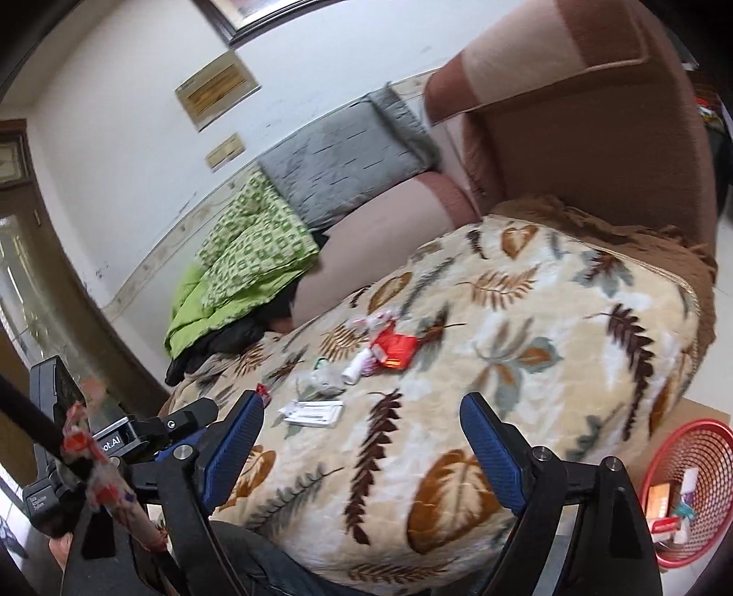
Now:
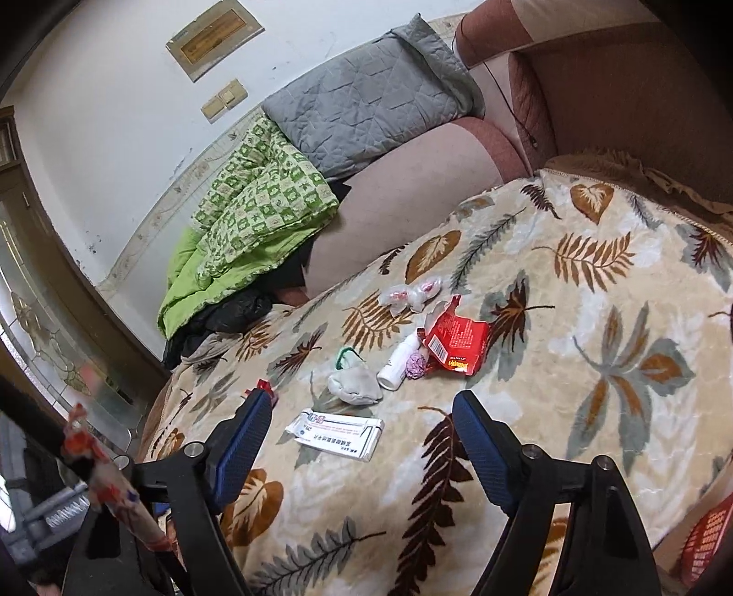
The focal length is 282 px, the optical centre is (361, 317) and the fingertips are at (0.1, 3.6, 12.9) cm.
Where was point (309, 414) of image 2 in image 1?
[295, 403]
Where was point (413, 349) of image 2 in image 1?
[366, 356]
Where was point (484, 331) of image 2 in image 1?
[414, 342]
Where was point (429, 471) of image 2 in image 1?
[371, 427]
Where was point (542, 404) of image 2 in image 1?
[444, 383]
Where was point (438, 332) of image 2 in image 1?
[380, 342]
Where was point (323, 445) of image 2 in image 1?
[305, 420]
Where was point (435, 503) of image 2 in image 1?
[374, 445]
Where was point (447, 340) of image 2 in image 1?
[387, 348]
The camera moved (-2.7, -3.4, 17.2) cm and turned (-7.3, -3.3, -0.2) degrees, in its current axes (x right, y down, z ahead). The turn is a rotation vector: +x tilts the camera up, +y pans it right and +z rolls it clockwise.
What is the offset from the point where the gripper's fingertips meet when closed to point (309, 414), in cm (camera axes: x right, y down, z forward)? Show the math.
In image 1: (295, 403)
Lens distortion: small
Without the rotation = (295, 403) rotated by (7.3, 3.3, 0.2) degrees = (313, 364)
Disparity in y = 364 - 414 = -50 px
Pixels from centre = 364 - 317 = 47 px
Depth = (focal length * move down - pixels from centre * move ahead) / disparity = (282 * (-3.4) - 47 * 17.2) / (-50) = (-958.8 - 808.4) / (-50) = -1767.2 / (-50) = 35.3 cm
Right of the camera ~ -7.0 cm
Down from the camera ~ 12.9 cm
Offset = (right, down, depth) - fingertips = (-7.0, 12.9, 35.3) - (0.1, 3.6, 12.9) = (-7.1, 9.3, 22.4) cm
Between the fingers? no
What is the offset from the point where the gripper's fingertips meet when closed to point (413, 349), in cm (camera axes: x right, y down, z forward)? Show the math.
In image 1: (366, 356)
Lens distortion: small
Without the rotation = (366, 356) rotated by (7.3, 3.3, 0.2) degrees = (382, 320)
Disparity in x = 382 - 413 = -31 px
Pixels from centre = 382 - 361 = 21 px
Depth = (focal length * move right - pixels from centre * move ahead) / disparity = (282 * (-2.7) - 21 * 17.2) / (-31) = (-761.4 - 361.2) / (-31) = -1122.6 / (-31) = 36.2 cm
Right of the camera = (x - centre x) * depth / focal length = (413 - 361) * 36.2 / 282 = 6.7 cm
Down from the camera = (y - centre y) * depth / focal length = (349 - 317) * 36.2 / 282 = 4.1 cm
Offset = (right, down, depth) - fingertips = (6.7, 4.1, 36.2) - (0.1, 3.6, 12.9) = (6.6, 0.5, 23.3) cm
Between the fingers? no
